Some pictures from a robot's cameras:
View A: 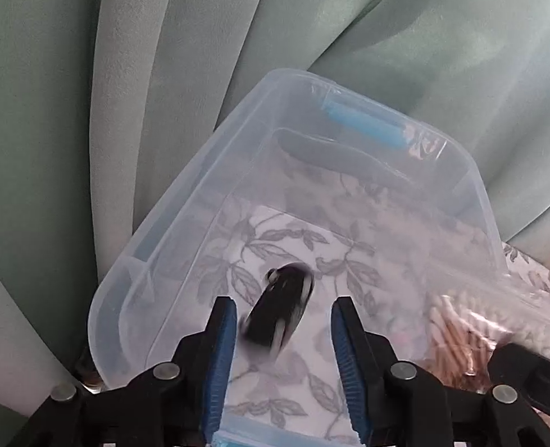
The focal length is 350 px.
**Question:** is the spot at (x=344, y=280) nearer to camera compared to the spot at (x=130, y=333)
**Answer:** nope

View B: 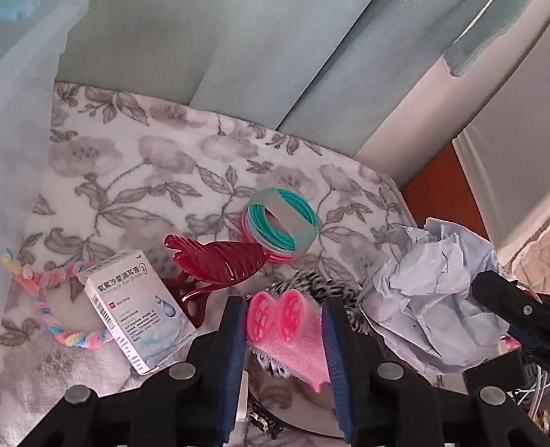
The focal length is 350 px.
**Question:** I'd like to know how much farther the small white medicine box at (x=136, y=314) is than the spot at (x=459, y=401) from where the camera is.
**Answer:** 13.0 cm

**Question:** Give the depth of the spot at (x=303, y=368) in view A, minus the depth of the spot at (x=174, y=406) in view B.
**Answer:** 21.7 cm

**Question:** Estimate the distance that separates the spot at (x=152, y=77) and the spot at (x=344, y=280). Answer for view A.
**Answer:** 27.3 cm

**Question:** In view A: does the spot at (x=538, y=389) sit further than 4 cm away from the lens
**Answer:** yep

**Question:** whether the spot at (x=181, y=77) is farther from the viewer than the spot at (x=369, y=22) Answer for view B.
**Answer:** yep

